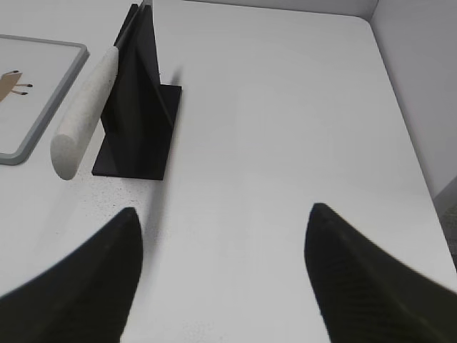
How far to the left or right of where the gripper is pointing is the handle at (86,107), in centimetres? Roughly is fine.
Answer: left by 10
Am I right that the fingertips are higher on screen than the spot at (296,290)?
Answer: yes
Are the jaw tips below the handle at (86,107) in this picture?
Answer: yes
